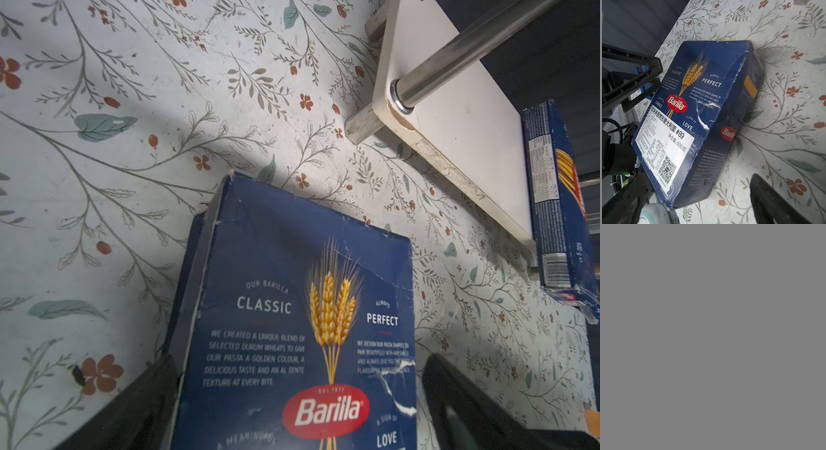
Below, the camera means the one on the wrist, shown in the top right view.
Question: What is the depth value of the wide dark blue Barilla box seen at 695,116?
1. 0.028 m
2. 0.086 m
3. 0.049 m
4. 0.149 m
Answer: 4. 0.149 m

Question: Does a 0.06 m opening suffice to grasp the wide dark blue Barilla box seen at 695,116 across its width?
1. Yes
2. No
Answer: 2. No

